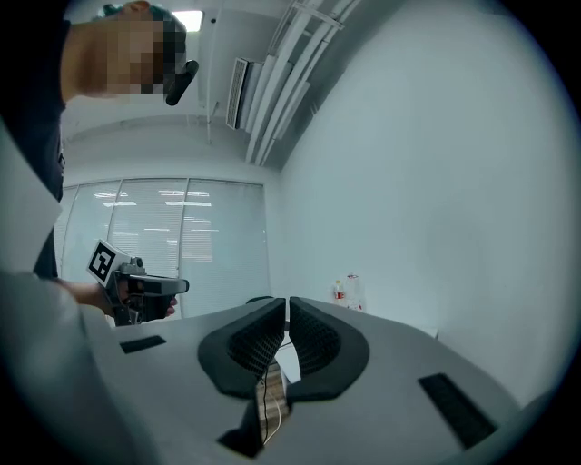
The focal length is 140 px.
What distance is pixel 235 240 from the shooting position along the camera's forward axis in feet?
5.535

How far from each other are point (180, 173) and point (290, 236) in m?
1.824

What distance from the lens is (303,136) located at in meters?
1.475

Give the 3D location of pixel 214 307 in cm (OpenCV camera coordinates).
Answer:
(-89.2, 90.8, 138.1)

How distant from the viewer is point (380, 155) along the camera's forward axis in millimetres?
645

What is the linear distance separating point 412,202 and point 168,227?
2274mm

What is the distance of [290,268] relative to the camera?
5.672 feet

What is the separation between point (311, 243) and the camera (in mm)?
1303

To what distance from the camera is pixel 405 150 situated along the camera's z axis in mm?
510

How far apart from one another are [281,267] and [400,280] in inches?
56.48

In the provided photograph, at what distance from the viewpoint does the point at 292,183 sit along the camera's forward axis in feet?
5.684

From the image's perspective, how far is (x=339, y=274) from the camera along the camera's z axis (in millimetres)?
956

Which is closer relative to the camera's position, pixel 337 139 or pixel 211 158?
pixel 337 139

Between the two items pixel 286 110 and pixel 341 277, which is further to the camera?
pixel 286 110

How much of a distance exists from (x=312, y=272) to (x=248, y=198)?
1342mm

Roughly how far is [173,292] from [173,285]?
1.2 cm

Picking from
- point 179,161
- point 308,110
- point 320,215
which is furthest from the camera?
point 179,161

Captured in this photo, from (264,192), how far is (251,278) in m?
1.225

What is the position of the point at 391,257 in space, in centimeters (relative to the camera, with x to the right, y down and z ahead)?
(52.5, 13.8, 60.7)

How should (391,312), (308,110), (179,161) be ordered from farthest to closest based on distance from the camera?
(179,161) > (308,110) > (391,312)

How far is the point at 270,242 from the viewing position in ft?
6.023

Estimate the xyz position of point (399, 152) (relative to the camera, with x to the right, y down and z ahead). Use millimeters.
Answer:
(567, -407, 537)

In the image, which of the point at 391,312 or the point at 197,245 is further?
the point at 197,245
